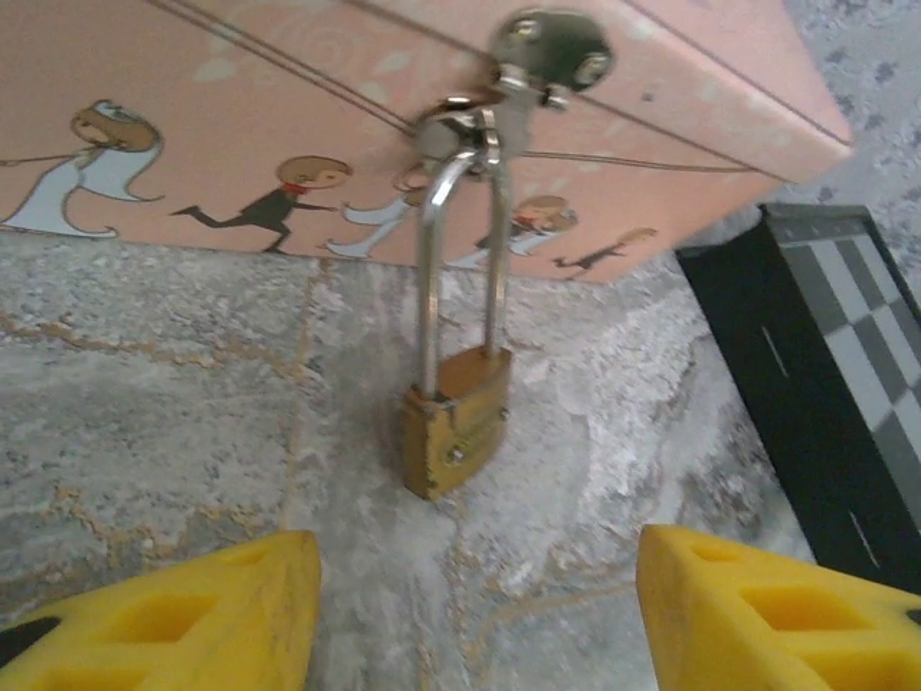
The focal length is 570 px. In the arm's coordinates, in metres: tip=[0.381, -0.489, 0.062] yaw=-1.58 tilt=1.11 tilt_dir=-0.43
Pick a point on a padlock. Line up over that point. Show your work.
Padlock: pixel (458, 428)
Spot straight below the gripper: (370, 579)
Gap right in the picture ≈ 0.007 m
Gap up in the picture ≈ 0.028 m
Picture right, in the arm's axes = (cos(yaw), sin(yaw)) = (cos(-1.58), sin(-1.58)) = (-0.009, -1.000)
Picture up, in the arm's axes = (-sin(yaw), cos(yaw)) = (1.000, -0.009)
Move = gap right · picture right + gap up · picture up = 0.007 · (-0.009, -1.000) + 0.028 · (1.000, -0.009) = (0.028, -0.007) m
Target = tip + move = (0.381, -0.489) + (0.028, -0.007) = (0.409, -0.496) m
Distance to move = √(0.028² + (-0.007)²) = 0.029 m
Lined up before moving (within 0.02 m)? 0.029 ≥ 0.02, so no
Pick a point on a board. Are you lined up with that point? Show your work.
Board: pixel (851, 369)
Spot straight below the gripper: (370, 579)
Gap right in the picture ≈ 0.184 m
Gap up in the picture ≈ 0.088 m
Picture right, in the arm's axes = (cos(yaw), sin(yaw)) = (cos(-1.58), sin(-1.58)) = (-0.009, -1.000)
Picture up, in the arm's axes = (-sin(yaw), cos(yaw)) = (1.000, -0.009)
Move = gap right · picture right + gap up · picture up = 0.184 · (-0.009, -1.000) + 0.088 · (1.000, -0.009) = (0.086, -0.185) m
Target = tip + move = (0.381, -0.489) + (0.086, -0.185) = (0.467, -0.674) m
Distance to move = √(0.086² + (-0.185)²) = 0.204 m
Lined up (within 0.02 m)? 0.204 ≥ 0.02, so no
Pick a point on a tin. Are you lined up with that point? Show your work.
Tin: pixel (215, 128)
Spot straight below the gripper: (370, 579)
Gap right in the picture ≈ -0.056 m
Gap up in the picture ≈ 0.056 m
Picture right, in the arm's axes = (cos(yaw), sin(yaw)) = (cos(-1.58), sin(-1.58)) = (-0.009, -1.000)
Picture up, in the arm's axes = (-sin(yaw), cos(yaw)) = (1.000, -0.009)
Move = gap right · picture right + gap up · picture up = -0.056 · (-0.009, -1.000) + 0.056 · (1.000, -0.009) = (0.057, 0.055) m
Target = tip + move = (0.381, -0.489) + (0.057, 0.055) = (0.438, -0.434) m
Distance to move = √(0.057² + 0.055²) = 0.079 m
Lined up (within 0.02 m)? 0.079 ≥ 0.02, so no
